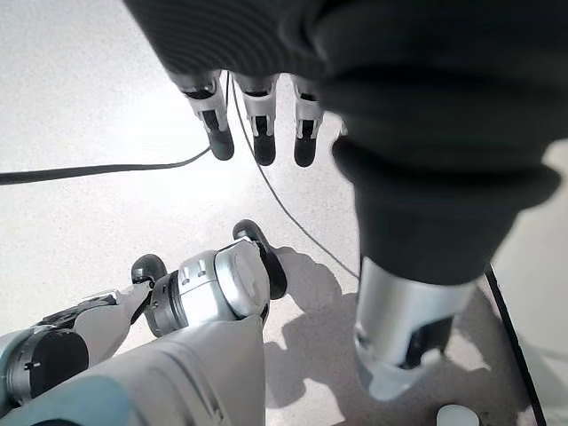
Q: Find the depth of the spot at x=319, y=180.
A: Roughly 59.0 cm
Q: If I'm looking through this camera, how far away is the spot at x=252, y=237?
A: Roughly 57.4 cm
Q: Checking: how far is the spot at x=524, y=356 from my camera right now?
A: Roughly 55.5 cm
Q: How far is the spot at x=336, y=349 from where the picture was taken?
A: Roughly 60.3 cm
